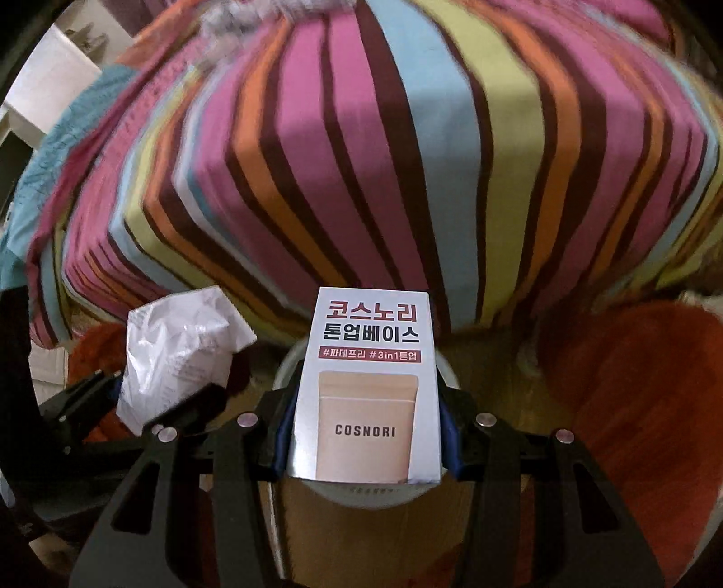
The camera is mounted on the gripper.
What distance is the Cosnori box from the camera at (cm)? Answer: 8.7cm
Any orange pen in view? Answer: no
